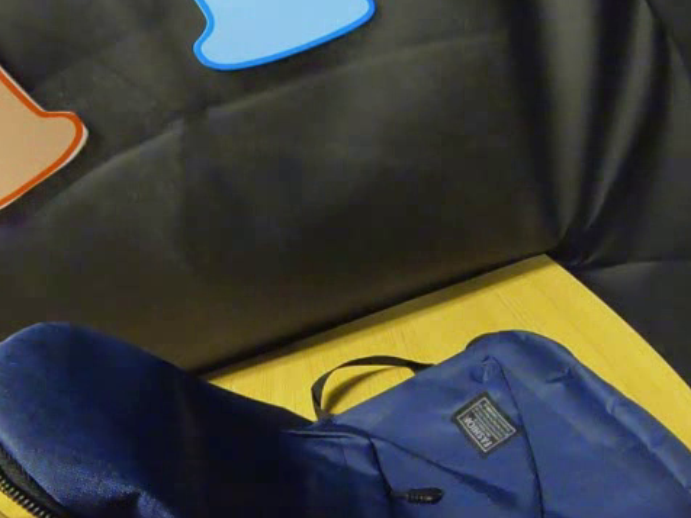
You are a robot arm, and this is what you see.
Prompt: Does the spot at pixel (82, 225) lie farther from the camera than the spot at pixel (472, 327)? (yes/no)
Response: no

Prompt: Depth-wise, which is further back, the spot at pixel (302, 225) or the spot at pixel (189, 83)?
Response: the spot at pixel (302, 225)

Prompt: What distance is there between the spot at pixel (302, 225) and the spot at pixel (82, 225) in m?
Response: around 0.211 metres

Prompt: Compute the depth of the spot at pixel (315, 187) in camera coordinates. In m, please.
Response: around 0.434 metres

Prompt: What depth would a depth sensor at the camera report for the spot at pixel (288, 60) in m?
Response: around 0.373 metres

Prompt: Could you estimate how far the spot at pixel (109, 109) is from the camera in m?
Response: around 0.355 metres

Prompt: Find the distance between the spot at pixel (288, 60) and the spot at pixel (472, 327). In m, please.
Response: around 0.333 metres

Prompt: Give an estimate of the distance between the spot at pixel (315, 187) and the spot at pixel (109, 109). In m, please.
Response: around 0.202 metres

